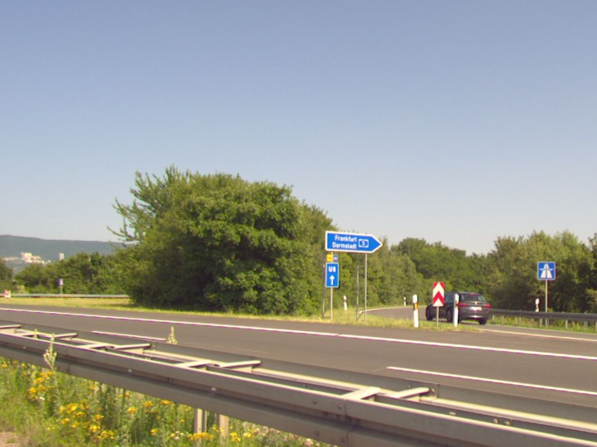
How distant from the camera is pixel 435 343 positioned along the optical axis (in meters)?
14.8

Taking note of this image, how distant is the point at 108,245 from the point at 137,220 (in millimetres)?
2898

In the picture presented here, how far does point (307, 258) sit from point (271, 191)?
13.2 feet

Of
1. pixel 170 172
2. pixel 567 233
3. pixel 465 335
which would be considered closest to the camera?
pixel 465 335

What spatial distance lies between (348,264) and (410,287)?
14354 millimetres

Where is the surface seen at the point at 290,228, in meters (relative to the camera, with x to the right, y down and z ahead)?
(-0.35, 0.25, 30.87)

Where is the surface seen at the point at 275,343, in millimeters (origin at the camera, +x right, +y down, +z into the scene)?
(-566, 2996, 15807)

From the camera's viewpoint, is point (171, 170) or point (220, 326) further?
point (171, 170)

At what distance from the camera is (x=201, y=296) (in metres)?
34.9

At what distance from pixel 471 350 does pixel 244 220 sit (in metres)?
17.6

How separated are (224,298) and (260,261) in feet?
10.6

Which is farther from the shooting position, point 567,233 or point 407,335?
point 567,233

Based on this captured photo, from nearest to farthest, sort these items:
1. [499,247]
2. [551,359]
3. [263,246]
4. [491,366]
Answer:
[491,366], [551,359], [263,246], [499,247]

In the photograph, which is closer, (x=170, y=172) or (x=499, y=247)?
(x=499, y=247)

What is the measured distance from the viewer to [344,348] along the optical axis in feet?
46.2

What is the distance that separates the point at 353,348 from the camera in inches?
570

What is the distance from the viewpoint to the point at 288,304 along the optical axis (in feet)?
104

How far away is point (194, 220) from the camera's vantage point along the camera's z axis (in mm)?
32034

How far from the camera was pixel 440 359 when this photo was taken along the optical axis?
470 inches

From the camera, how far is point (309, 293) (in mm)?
34441

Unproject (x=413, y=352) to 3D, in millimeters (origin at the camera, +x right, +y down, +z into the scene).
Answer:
(2484, 2736, 13072)

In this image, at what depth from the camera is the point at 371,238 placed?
79.7ft

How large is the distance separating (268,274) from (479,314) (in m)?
10.6
